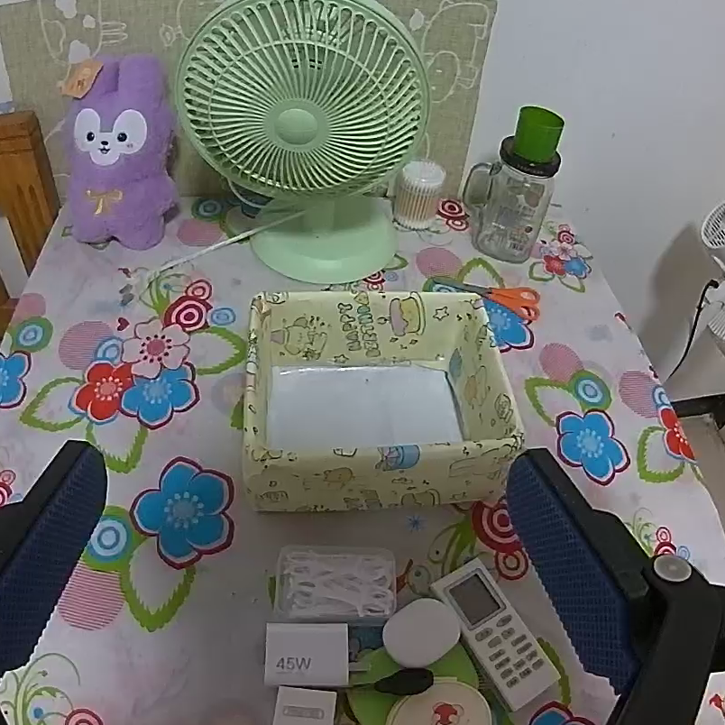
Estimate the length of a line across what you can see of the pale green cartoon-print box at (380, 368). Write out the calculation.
Actual size ≈ 17.8 cm
Opposite edges: (379, 291), (384, 507)
Size in pixels = √((384 - 379)² + (507 - 291)²) = 216 px
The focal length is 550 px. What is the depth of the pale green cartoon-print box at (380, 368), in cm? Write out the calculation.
Distance = focal length × actual size / size in pixels = 550 × 17.8 / 216 = 45.3 cm
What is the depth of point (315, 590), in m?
0.356
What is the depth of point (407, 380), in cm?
51.1
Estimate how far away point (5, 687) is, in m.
0.290
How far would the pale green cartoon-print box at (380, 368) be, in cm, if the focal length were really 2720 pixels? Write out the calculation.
Distance = focal length × actual size / size in pixels = 2720 × 17.8 / 216 = 224.1 cm
